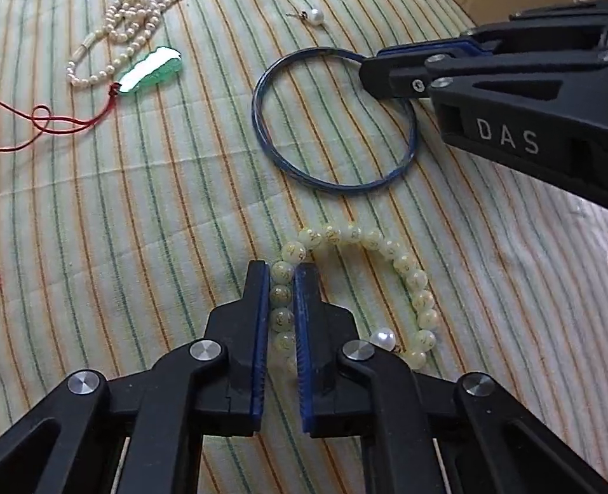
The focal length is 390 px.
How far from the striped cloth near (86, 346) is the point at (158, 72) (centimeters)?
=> 11 cm
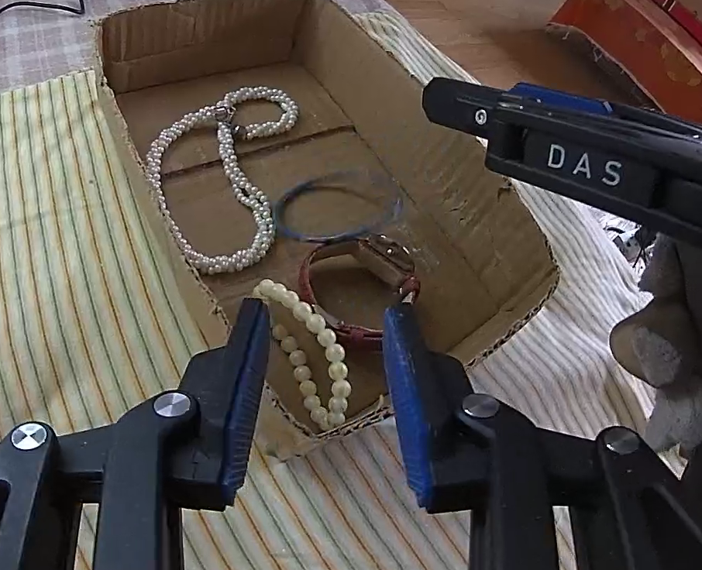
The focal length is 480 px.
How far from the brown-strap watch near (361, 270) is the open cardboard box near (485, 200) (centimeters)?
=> 8 cm
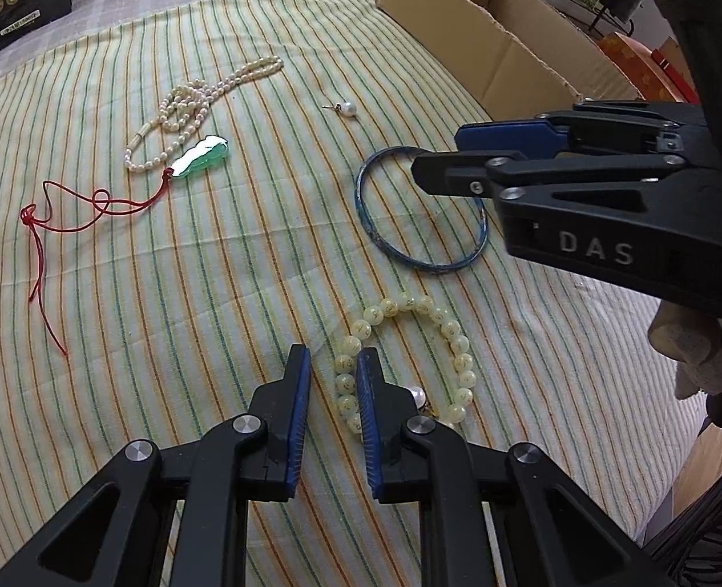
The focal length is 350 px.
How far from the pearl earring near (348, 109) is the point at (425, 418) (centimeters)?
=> 16 cm
